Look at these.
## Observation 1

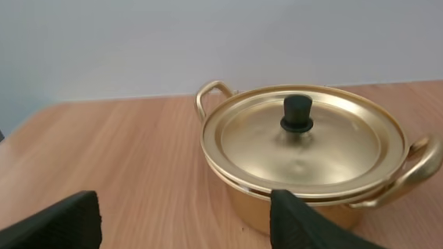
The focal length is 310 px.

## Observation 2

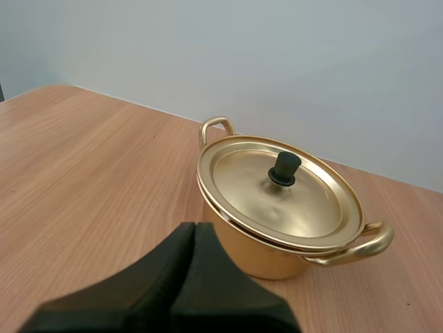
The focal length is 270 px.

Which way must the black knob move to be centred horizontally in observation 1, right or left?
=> left
